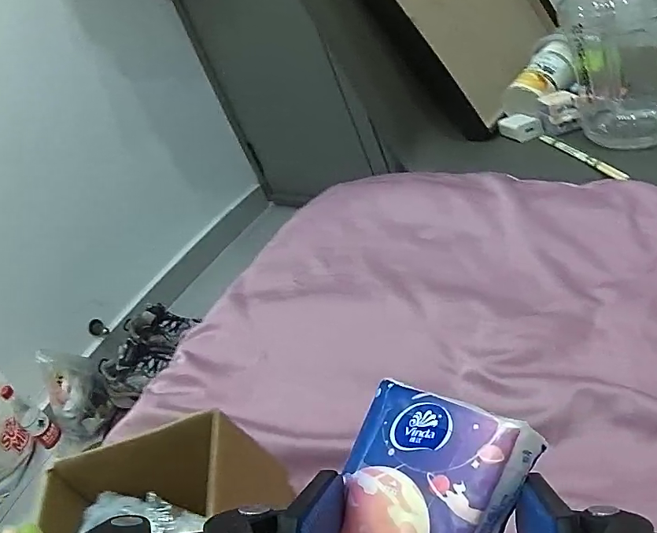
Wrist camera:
Relative to the camera, is point x=500, y=134 nearer than point x=121, y=232? Yes
Please determine how far apart point x=234, y=4 and point x=352, y=483 are. A rough figure will do. 1379 mm
How far into the scene is point x=586, y=253, counting from the camera? A rough figure will do. 412 mm
I need to know which is nearer the camera, point x=92, y=115 or point x=349, y=343. Point x=349, y=343
Hey, which is nearer the camera, point x=352, y=483 or point x=234, y=4? Point x=352, y=483
